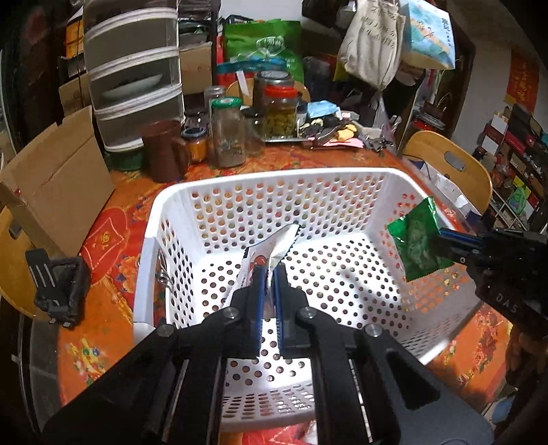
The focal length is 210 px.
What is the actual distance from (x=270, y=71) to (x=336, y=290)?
0.548 metres

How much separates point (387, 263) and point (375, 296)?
63mm

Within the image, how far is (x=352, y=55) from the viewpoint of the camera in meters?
0.570

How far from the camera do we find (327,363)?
4.8cm

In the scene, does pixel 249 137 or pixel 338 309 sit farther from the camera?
pixel 249 137

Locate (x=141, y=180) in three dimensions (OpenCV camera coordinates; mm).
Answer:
(-283, -81, 402)

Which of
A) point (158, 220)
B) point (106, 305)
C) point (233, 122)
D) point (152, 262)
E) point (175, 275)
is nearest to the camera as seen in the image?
point (152, 262)

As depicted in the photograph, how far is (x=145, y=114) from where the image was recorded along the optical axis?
0.360 m

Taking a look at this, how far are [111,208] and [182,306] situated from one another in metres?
0.299

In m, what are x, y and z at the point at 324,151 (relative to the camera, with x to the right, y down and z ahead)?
(0.144, -0.171, 0.518)

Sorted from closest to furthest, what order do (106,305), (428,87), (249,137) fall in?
(106,305)
(249,137)
(428,87)

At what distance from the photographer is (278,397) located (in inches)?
4.84

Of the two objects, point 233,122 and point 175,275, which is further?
point 233,122

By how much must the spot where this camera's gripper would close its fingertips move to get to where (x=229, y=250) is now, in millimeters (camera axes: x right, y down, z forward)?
(-52, 9, 142)

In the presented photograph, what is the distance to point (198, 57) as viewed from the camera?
614mm

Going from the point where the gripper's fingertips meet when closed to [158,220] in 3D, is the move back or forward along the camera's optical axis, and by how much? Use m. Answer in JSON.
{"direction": "forward", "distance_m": 0.034}

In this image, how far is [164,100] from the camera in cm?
37.5

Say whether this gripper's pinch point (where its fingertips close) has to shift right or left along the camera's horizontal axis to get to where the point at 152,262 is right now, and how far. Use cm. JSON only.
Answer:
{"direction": "left", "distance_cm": 8.7}

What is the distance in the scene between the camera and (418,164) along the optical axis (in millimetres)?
595

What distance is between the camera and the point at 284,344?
6.3cm

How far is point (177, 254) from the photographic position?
0.679 feet

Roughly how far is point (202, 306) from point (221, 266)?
0.198 feet

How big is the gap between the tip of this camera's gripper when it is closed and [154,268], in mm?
87

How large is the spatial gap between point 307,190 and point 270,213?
0.171 feet

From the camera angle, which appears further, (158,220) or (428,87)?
(428,87)

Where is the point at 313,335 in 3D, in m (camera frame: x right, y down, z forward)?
(0.015, 0.041, 0.064)

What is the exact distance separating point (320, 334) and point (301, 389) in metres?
0.134
